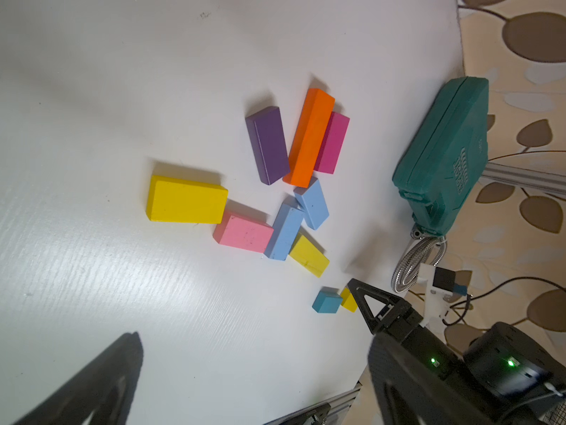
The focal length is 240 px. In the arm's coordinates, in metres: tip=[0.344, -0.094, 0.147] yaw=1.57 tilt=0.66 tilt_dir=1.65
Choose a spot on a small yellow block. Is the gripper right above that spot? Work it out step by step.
Small yellow block: pixel (182, 201)
Going straight down, the gripper lands at: (156, 222)
Error right in the picture: about 0.018 m
Error up in the picture: about 0.017 m
Picture right, in the arm's axes = (cos(yaw), sin(yaw)) = (cos(1.57), sin(1.57)) = (0.001, 1.000)
Picture up, in the arm's axes = (-sin(yaw), cos(yaw)) = (-1.000, 0.001)
Move = error right * picture right + error up * picture up = 0.018 * (0.001, 1.000) + 0.017 * (-1.000, 0.001) = (-0.017, 0.018) m
Goal = tip + move = (0.344, -0.094) + (-0.017, 0.018) = (0.327, -0.076) m
Length of the move = sqrt((-0.017)^2 + 0.018^2) = 0.025 m
Lined up (within 0.02 m)? 0.025 >= 0.02, so no
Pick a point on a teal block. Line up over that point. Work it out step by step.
Teal block: pixel (328, 300)
Going straight down, the gripper lands at: (156, 222)
Error right in the picture: about 0.229 m
Error up in the picture: about -0.192 m
Picture right, in the arm's axes = (cos(yaw), sin(yaw)) = (cos(1.57), sin(1.57)) = (0.001, 1.000)
Picture up, in the arm's axes = (-sin(yaw), cos(yaw)) = (-1.000, 0.001)
Move = error right * picture right + error up * picture up = 0.229 * (0.001, 1.000) + (-0.192) * (-1.000, 0.001) = (0.192, 0.229) m
Goal = tip + move = (0.344, -0.094) + (0.192, 0.229) = (0.536, 0.135) m
Length of the move = sqrt(0.192^2 + 0.229^2) = 0.299 m
Already lined up (within 0.02 m)? 0.299 >= 0.02, so no
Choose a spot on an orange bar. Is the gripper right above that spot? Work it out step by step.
Orange bar: pixel (318, 103)
Going straight down, the gripper lands at: (156, 222)
Error right in the picture: about 0.159 m
Error up in the picture: about 0.080 m
Picture right, in the arm's axes = (cos(yaw), sin(yaw)) = (cos(1.57), sin(1.57)) = (0.001, 1.000)
Picture up, in the arm's axes = (-sin(yaw), cos(yaw)) = (-1.000, 0.001)
Move = error right * picture right + error up * picture up = 0.159 * (0.001, 1.000) + 0.080 * (-1.000, 0.001) = (-0.080, 0.159) m
Goal = tip + move = (0.344, -0.094) + (-0.080, 0.159) = (0.264, 0.065) m
Length of the move = sqrt((-0.080)^2 + 0.159^2) = 0.178 m
Lined up (within 0.02 m)? 0.178 >= 0.02, so no
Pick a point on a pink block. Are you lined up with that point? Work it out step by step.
Pink block: pixel (330, 148)
Going straight down, the gripper lands at: (156, 222)
Error right in the picture: about 0.186 m
Error up in the picture: about 0.037 m
Picture right, in the arm's axes = (cos(yaw), sin(yaw)) = (cos(1.57), sin(1.57)) = (0.001, 1.000)
Picture up, in the arm's axes = (-sin(yaw), cos(yaw)) = (-1.000, 0.001)
Move = error right * picture right + error up * picture up = 0.186 * (0.001, 1.000) + 0.037 * (-1.000, 0.001) = (-0.037, 0.186) m
Goal = tip + move = (0.344, -0.094) + (-0.037, 0.186) = (0.307, 0.092) m
Length of the move = sqrt((-0.037)^2 + 0.186^2) = 0.190 m
Lined up (within 0.02 m)? 0.190 >= 0.02, so no
